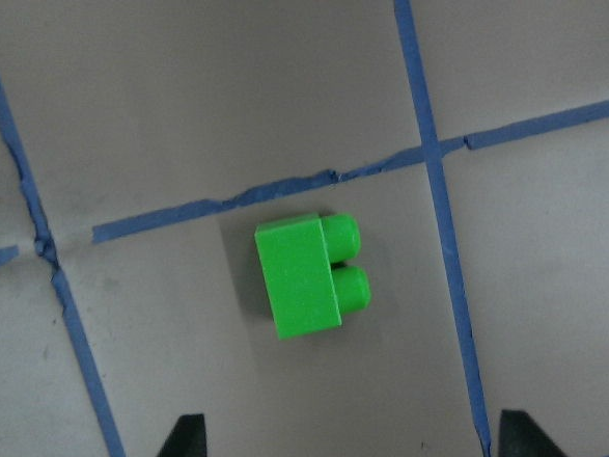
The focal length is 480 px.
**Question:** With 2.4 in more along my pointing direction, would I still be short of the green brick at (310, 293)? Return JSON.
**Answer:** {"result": true}

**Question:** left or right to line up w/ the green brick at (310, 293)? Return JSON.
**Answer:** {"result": "left"}

